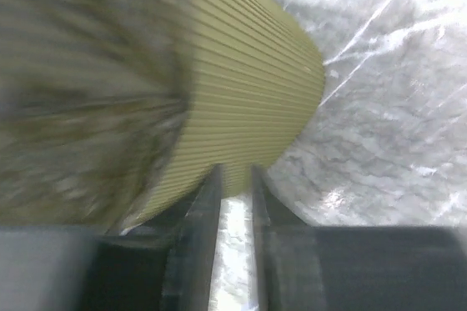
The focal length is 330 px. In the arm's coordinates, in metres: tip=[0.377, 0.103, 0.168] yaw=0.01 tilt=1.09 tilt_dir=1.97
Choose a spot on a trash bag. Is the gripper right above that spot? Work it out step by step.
Trash bag: pixel (84, 80)
Going straight down, the gripper lands at: (353, 166)
Error right in the image ≈ -0.002 m
Error up in the image ≈ 0.029 m
Image right, in the arm's axes = (cos(yaw), sin(yaw)) = (cos(0.01), sin(0.01)) = (1.000, 0.010)
Image up, in the arm's axes = (-sin(yaw), cos(yaw)) = (-0.010, 1.000)
Move = error right × image right + error up × image up = -0.002 × (1.000, 0.010) + 0.029 × (-0.010, 1.000) = (-0.002, 0.029) m
New position = tip + move = (0.377, 0.103) + (-0.002, 0.029) = (0.375, 0.132) m
Distance to move = √((-0.002)² + 0.029²) = 0.029 m
Lined up (within 0.02 m)? 0.029 ≥ 0.02, so no
